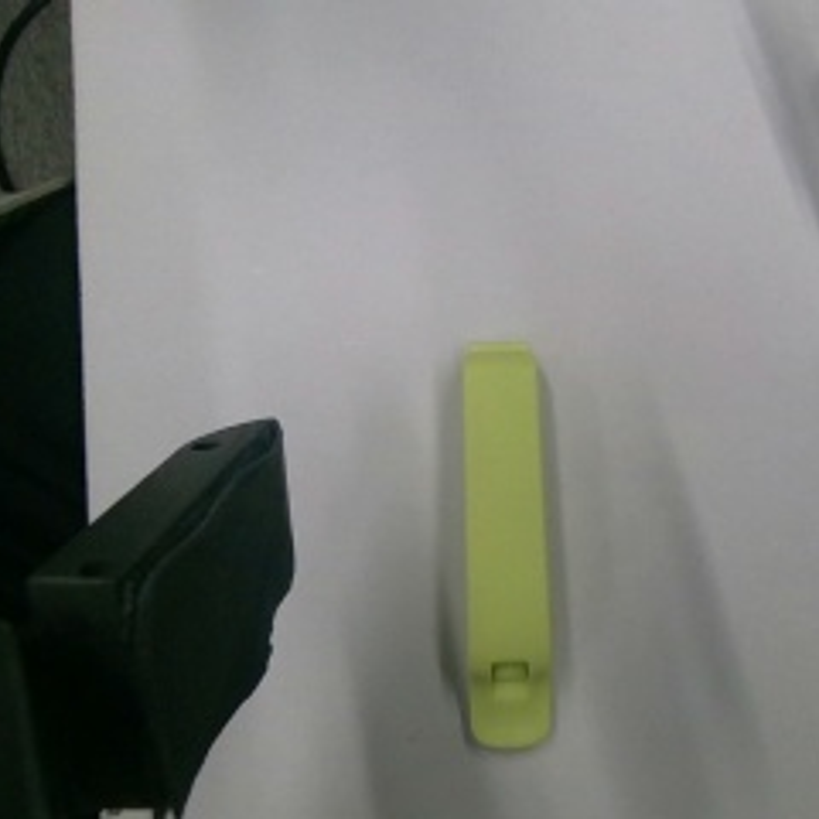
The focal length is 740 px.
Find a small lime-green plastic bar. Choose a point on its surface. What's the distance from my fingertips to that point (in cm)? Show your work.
Where the fingertips would meet: pixel (576, 452), depth: about 11.2 cm
Small lime-green plastic bar: pixel (510, 691), depth: about 11.3 cm
Ahead = object depth - fingertip depth = 11.3 - 11.2 = 0.1 cm
Right of the fingertips: about -1.0 cm
Down from the fingertips: about 3.6 cm
Straight-line distance = sqrt(ahead^2 + right^2 + down^2) = sqrt(0.1^2 + (-1.0)^2 + 3.6^2) = 3.7 cm
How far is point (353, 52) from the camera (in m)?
0.157
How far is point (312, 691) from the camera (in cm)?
12.2
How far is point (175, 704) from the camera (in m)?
0.064
